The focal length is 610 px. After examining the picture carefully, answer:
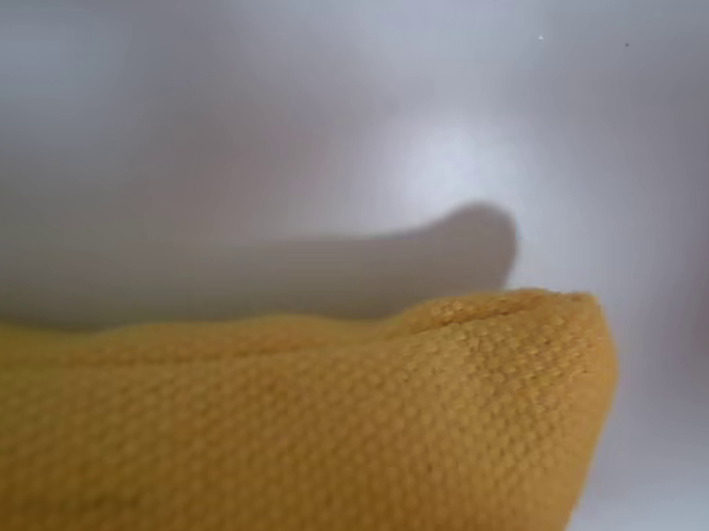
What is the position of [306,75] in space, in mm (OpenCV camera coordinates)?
(-7, -28, 91)

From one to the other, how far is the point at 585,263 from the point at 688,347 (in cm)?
3.6

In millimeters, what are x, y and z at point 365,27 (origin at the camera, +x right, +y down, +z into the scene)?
(2, -35, 89)

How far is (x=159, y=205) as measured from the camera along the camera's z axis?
3.81 inches

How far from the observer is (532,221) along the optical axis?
0.353 feet

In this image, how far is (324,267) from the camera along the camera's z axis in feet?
0.348

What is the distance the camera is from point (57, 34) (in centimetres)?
8.3

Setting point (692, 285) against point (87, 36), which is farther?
point (692, 285)

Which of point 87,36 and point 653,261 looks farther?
point 653,261

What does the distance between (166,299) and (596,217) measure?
0.076 m

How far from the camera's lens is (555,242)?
0.361 feet

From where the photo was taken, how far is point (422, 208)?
104 millimetres

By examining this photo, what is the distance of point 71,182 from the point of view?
0.306ft

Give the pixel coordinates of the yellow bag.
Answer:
(191, 478)

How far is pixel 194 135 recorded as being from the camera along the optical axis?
0.093 m
